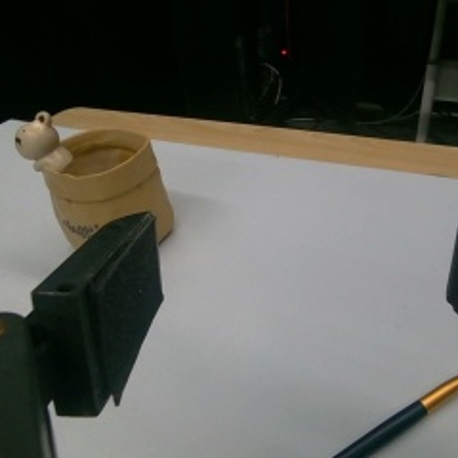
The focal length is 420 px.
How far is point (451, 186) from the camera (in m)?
0.336
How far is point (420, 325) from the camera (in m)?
0.233
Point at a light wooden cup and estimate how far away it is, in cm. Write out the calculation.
Pixel: (105, 187)
Edge pixels: (53, 208), (159, 175)
Apparent size = sqrt((159 - 53)^2 + (208 - 175)^2) = 111 px
Real size ≈ 7.4 cm
Depth = focal length * real size / apparent size = 420 * 7.4 / 111 = 28.0 cm
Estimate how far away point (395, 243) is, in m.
0.289
